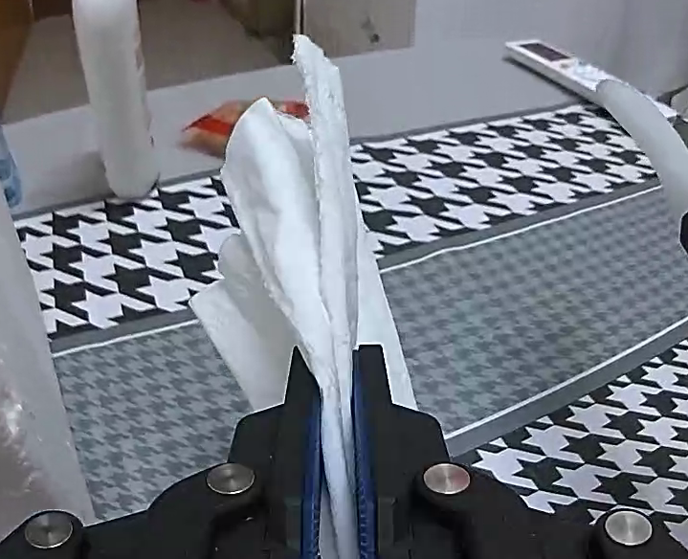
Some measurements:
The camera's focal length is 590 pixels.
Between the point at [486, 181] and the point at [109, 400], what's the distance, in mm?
269
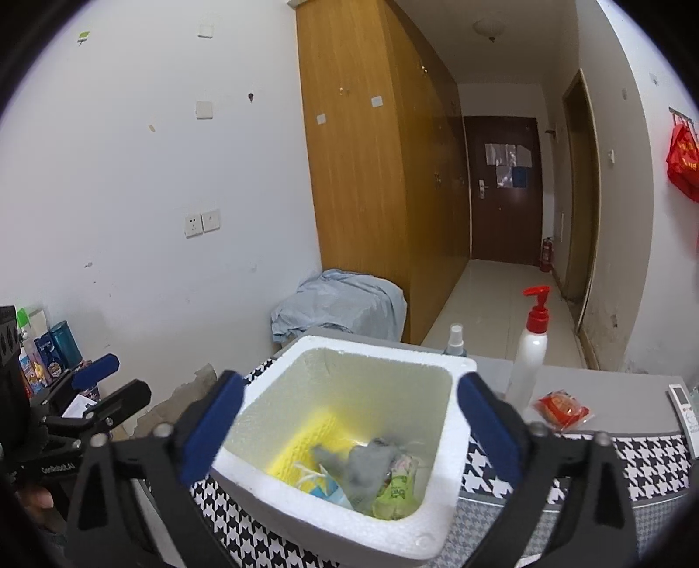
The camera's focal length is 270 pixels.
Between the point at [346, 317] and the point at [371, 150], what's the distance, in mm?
870
